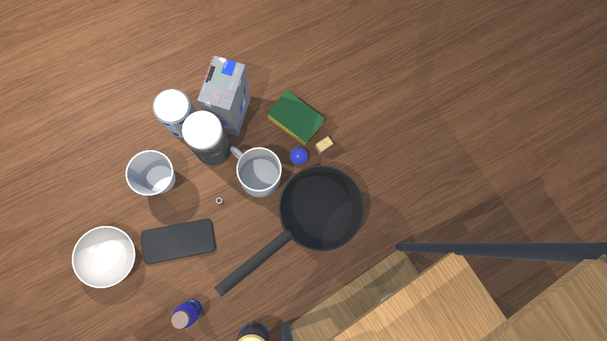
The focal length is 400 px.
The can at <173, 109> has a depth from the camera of 77.8 cm.
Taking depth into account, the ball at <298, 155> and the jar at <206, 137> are 21.0 cm apart.
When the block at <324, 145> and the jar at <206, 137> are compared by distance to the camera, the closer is the jar.
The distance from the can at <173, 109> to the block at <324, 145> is 32.3 cm.
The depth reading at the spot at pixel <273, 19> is 95.0 cm.
